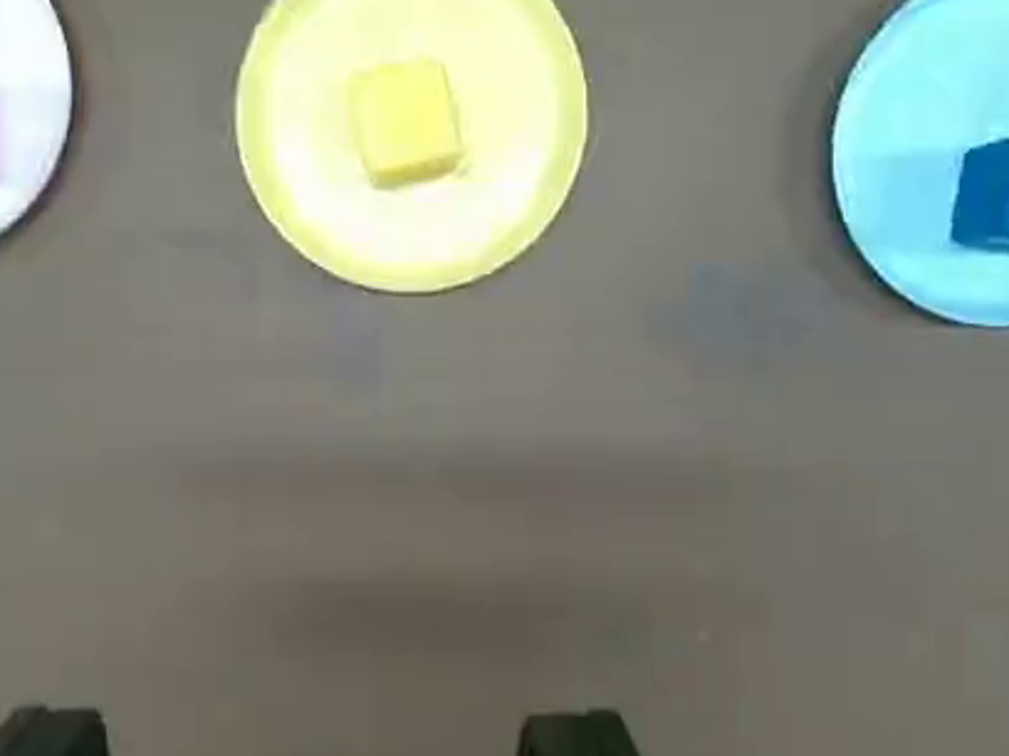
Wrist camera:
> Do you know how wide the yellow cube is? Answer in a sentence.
It measures about 5.2 centimetres.
